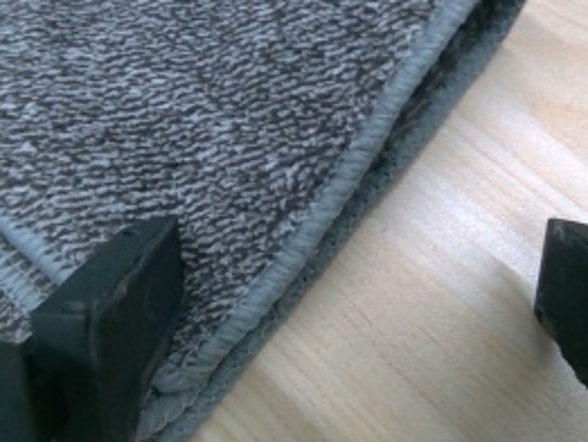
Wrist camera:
**Where in the image can you see the towel?**
[158, 89]

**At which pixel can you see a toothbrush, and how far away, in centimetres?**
This photo doesn't show any toothbrush.

**What's the distance between the spot at [424, 62] and the spot at [66, 120]?**
around 7 cm

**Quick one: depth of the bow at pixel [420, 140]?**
I can't answer that: there isn't a bow in the photo.

